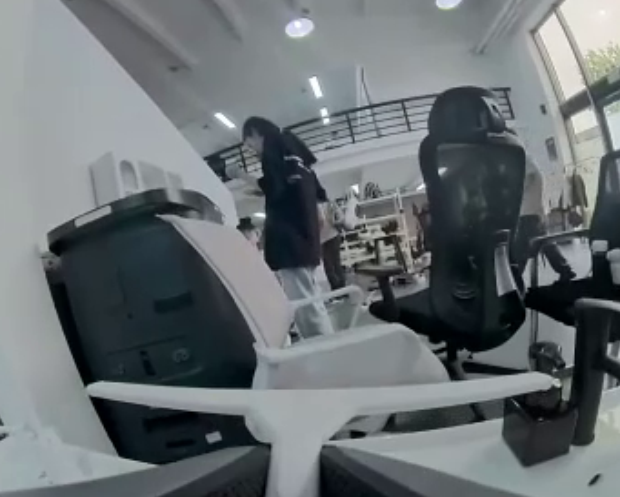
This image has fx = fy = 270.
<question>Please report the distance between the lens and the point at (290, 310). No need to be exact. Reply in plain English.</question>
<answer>Roughly 34in.</answer>
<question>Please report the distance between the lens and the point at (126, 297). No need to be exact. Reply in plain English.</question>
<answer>Roughly 27in.</answer>
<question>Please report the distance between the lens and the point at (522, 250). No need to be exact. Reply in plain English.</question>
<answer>Roughly 37in.</answer>
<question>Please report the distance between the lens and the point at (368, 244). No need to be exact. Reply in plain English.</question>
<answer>Roughly 196in.</answer>
